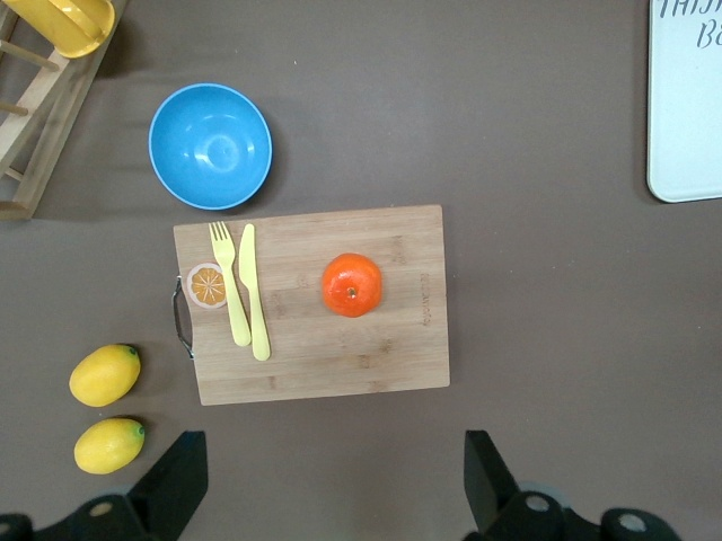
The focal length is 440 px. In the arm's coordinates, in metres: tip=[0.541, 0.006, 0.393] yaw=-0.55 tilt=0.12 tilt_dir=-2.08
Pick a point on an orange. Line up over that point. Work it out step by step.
Orange: at (352, 284)
Spot straight below the gripper: (353, 269)
Error right in the image ≈ -0.001 m
Error up in the image ≈ -0.016 m
Image right, in the arm's axes = (cos(yaw), sin(yaw)) = (cos(-0.55), sin(-0.55)) = (0.853, -0.523)
Image up, in the arm's axes = (-sin(yaw), cos(yaw)) = (0.523, 0.853)
Move = error right × image right + error up × image up = -0.001 × (0.853, -0.523) + (-0.016) × (0.523, 0.853) = (-0.009, -0.013) m
Goal = tip + move = (0.541, 0.006) + (-0.009, -0.013) = (0.532, -0.007) m
Length of the move = √((-0.009)² + (-0.013)²) = 0.016 m
Lined up already (within 0.02 m)? 0.016 < 0.02, so yes
